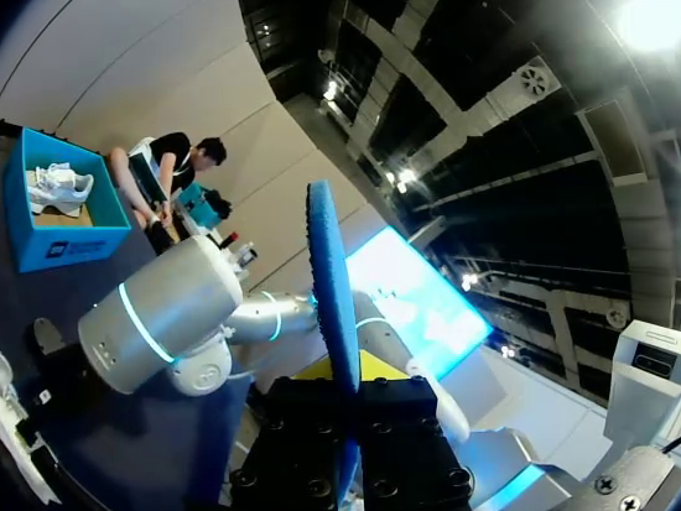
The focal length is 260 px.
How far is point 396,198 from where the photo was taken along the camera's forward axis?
6.996 m

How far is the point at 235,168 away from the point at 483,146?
3970 millimetres

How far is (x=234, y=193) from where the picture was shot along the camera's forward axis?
7.418 ft

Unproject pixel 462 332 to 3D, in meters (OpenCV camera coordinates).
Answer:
(0.697, 0.447, 1.349)

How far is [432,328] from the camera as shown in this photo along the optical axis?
1.434 meters

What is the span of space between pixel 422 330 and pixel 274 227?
4.829 ft

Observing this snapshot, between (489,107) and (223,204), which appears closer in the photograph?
(223,204)

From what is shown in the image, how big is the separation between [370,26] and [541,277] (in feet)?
20.300

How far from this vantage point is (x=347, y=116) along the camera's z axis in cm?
632.2

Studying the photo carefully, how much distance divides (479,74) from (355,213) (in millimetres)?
3116

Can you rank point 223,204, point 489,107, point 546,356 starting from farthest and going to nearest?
point 546,356
point 489,107
point 223,204

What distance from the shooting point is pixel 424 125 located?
4557mm

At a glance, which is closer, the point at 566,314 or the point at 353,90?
the point at 566,314

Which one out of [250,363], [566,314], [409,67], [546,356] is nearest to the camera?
[250,363]

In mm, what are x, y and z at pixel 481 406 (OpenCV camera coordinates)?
(1374, 1523, 2019)

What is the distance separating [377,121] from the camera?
5.552 m

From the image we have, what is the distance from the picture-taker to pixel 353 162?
6.865 metres

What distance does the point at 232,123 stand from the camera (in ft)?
7.483

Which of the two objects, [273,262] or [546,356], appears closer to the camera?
[273,262]

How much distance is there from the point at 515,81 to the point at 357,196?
2.881m

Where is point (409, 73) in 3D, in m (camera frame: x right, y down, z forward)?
(1.214, -3.347, 3.846)

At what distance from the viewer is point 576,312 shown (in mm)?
3720

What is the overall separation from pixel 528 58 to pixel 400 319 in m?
3.626
